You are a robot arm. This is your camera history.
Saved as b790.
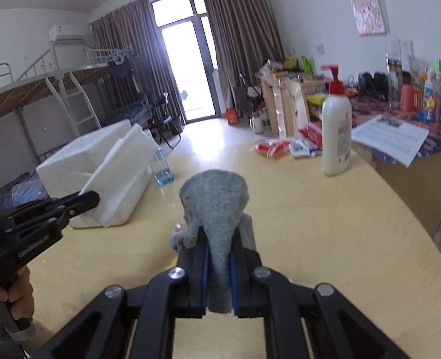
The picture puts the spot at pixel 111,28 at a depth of 107.7 in.
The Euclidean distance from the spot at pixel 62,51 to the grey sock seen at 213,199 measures 156.1 in.
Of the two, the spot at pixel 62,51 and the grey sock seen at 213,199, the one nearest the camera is the grey sock seen at 213,199.
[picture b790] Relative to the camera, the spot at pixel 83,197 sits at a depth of 7.2 in.
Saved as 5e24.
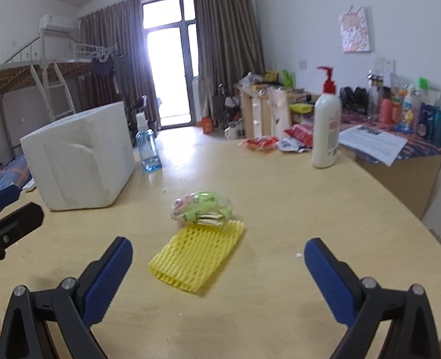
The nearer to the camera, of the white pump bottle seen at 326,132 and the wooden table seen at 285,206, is the wooden table.
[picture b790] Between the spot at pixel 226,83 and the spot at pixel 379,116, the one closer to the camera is the spot at pixel 379,116.
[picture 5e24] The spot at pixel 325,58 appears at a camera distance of 50.5 in.
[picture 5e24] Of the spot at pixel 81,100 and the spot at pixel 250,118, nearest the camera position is the spot at pixel 250,118.
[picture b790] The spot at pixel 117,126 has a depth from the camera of 14.9 in.
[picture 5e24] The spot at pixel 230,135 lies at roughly 106.8 in from the camera.
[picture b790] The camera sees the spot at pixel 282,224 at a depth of 11.2 in.
